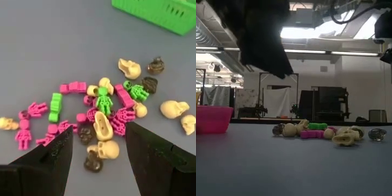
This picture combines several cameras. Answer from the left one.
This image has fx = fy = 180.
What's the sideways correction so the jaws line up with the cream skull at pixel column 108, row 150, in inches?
0.8 in to the right
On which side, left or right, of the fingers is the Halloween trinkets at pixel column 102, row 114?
right
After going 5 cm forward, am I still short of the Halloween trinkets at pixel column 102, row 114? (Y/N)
Y
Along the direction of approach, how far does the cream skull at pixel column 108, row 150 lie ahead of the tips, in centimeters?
6.3 cm
